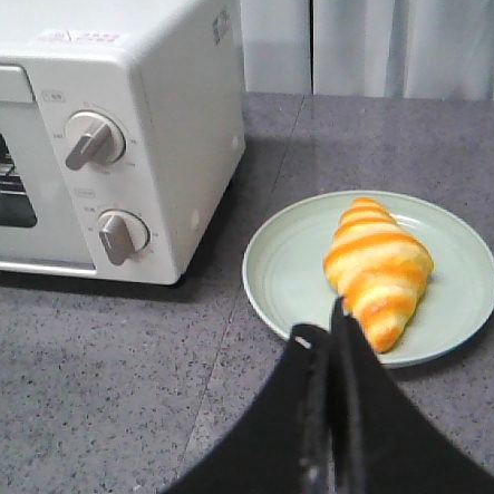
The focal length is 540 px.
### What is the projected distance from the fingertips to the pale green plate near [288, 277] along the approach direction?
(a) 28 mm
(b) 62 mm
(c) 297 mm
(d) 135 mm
c

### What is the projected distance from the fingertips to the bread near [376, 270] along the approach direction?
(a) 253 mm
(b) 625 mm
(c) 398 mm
a

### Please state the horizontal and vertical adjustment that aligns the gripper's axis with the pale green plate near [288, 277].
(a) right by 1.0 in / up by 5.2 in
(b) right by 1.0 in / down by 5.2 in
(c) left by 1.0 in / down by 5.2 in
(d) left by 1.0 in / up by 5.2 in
c

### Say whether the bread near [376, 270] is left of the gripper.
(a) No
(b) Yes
a

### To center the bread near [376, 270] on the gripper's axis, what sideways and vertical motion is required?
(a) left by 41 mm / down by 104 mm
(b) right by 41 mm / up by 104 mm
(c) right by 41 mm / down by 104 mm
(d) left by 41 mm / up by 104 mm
c

